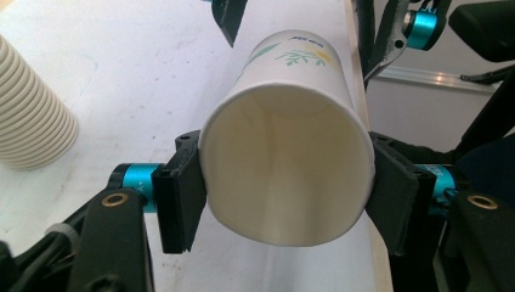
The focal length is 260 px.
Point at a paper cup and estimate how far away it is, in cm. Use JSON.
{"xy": [287, 152], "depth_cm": 13.2}
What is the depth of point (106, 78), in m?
0.303
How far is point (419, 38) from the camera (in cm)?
11.9
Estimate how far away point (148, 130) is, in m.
0.261
